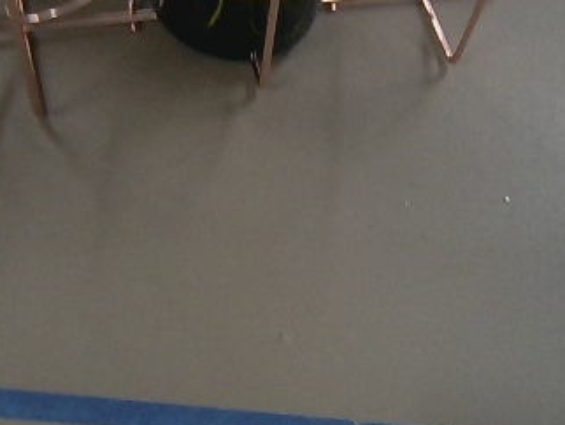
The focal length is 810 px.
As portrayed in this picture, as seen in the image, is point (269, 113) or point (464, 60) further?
point (464, 60)

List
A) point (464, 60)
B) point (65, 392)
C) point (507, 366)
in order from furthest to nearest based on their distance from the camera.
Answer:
1. point (464, 60)
2. point (507, 366)
3. point (65, 392)

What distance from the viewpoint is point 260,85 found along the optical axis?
13.48 inches

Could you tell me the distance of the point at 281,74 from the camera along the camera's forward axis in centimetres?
34.8

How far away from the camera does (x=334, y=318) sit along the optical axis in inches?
11.72

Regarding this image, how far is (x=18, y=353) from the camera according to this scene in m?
0.277

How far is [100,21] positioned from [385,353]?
0.585ft

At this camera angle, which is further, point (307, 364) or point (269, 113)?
point (269, 113)

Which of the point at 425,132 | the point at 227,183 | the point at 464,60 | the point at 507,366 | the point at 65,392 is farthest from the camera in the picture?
the point at 464,60

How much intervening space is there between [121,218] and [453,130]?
0.469ft

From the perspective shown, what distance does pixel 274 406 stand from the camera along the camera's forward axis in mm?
279

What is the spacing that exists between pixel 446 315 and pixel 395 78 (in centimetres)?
11.1

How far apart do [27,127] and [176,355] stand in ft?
0.354

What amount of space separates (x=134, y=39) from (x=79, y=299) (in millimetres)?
117

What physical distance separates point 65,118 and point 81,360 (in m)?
0.098

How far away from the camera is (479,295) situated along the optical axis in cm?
31.0

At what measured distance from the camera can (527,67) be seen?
0.368 m

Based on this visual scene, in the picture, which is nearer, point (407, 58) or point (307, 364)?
point (307, 364)

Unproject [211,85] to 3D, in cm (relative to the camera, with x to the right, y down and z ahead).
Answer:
(-2.9, -5.2, 34.1)

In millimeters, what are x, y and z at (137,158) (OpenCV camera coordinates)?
(-55, -20, 319)

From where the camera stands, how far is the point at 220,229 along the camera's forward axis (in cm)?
30.9

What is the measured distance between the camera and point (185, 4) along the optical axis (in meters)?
0.320

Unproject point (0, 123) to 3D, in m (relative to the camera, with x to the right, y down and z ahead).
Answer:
(-0.106, -0.033, 0.319)
